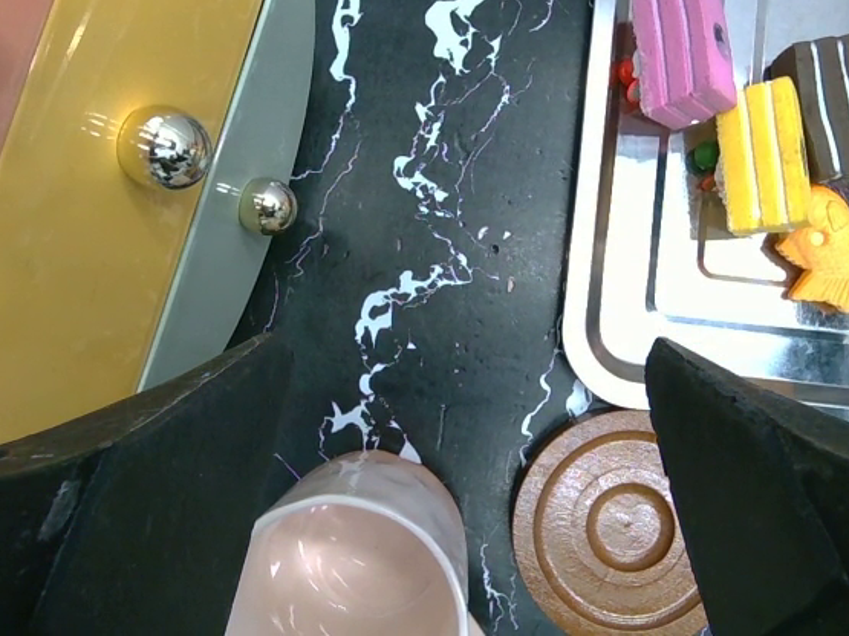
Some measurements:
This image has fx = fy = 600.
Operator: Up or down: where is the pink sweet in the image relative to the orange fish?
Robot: up
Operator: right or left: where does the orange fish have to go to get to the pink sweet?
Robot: left
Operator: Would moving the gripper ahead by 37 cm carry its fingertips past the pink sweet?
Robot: Yep
